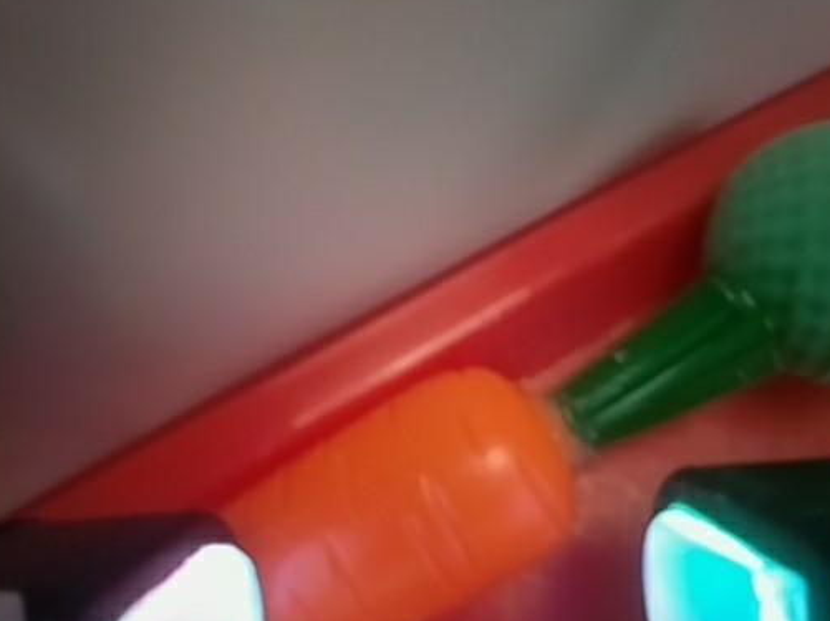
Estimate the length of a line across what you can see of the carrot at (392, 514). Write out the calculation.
Physical size ≈ 2.4 cm
Edges: (346, 429), (445, 610)
Apparent size = √((445 − 346)² + (610 − 429)²) = 206 px
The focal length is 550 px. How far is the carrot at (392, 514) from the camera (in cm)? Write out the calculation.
Depth = focal length × physical size ÷ apparent size = 550 × 2.4 ÷ 206 = 6.4 cm
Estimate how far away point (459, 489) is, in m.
0.061
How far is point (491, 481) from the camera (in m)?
0.061
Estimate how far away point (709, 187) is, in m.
0.074
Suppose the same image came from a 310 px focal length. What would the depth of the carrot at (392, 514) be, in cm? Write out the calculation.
Depth = focal length × physical size ÷ apparent size = 310 × 2.4 ÷ 206 = 3.6 cm
